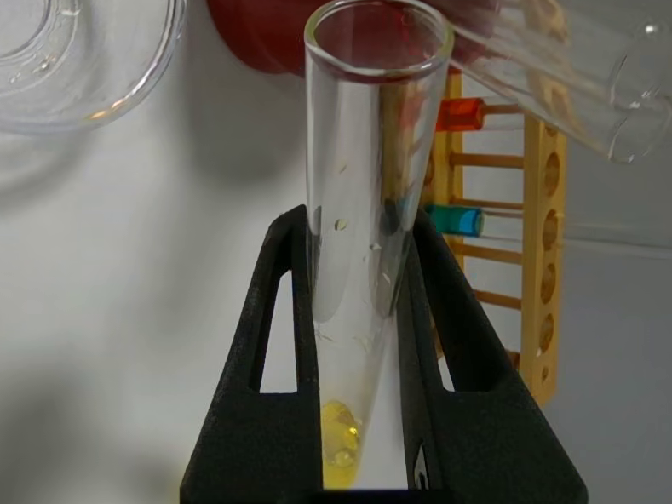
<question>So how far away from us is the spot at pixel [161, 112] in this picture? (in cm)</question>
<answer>Somewhere near 20.3cm.</answer>
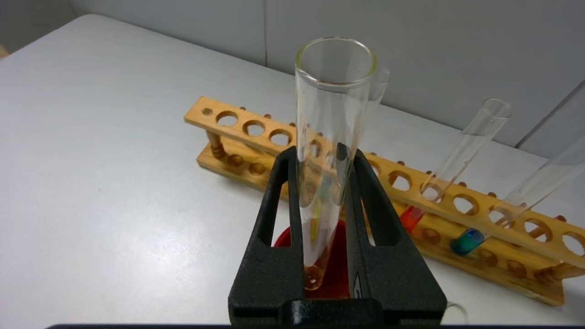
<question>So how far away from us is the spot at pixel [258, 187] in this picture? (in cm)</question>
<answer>Somewhere near 34.6cm.</answer>
